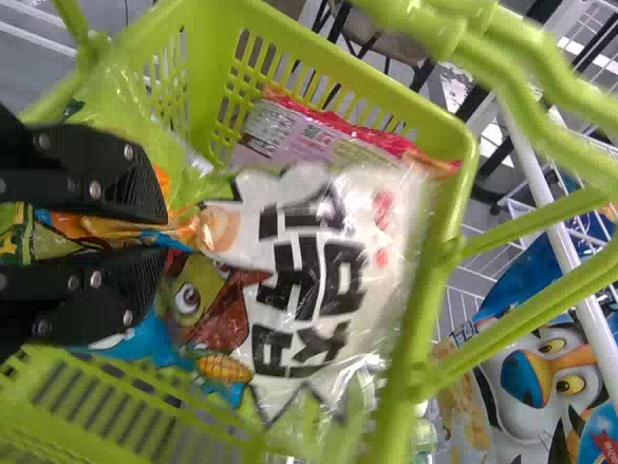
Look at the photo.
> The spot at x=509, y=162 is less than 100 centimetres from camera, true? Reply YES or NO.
NO.
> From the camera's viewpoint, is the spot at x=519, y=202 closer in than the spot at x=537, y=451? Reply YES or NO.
NO.
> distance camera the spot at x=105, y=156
13.3 centimetres.
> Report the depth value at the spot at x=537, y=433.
37.1 centimetres.
